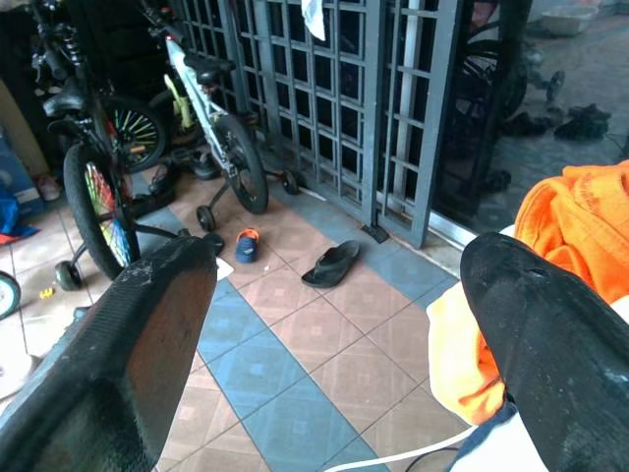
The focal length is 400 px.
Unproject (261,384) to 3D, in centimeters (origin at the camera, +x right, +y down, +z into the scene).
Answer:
(-14.6, 38.4, 102.9)

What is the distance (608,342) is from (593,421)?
0.040 feet

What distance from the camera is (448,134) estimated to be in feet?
3.771

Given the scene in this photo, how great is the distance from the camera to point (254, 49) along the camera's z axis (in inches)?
60.22

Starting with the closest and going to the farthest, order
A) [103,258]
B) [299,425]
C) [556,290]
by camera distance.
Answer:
[556,290] → [299,425] → [103,258]

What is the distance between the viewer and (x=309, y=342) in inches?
44.14

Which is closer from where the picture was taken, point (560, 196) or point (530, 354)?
point (530, 354)

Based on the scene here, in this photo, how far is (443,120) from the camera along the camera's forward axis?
103.4 cm

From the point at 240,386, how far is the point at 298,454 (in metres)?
0.229

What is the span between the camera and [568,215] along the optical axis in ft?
0.757

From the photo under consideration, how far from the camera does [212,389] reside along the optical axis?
1.030 meters

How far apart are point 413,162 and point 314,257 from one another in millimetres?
453

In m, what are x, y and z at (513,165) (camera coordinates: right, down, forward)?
(0.519, -0.185, 1.067)

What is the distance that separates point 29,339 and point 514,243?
147.3 cm

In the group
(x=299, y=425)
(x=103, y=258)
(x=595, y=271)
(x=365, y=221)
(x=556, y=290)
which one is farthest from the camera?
(x=365, y=221)

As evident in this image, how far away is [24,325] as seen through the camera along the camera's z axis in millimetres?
1249

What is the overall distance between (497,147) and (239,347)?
89.2 centimetres

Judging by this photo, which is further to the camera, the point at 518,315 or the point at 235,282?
the point at 235,282

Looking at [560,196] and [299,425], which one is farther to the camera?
[299,425]

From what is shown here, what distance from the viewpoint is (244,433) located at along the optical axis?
94.0cm

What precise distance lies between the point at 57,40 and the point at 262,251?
97.8 cm

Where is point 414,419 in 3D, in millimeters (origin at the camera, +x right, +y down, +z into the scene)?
(224, 431, 937)

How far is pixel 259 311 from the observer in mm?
1222
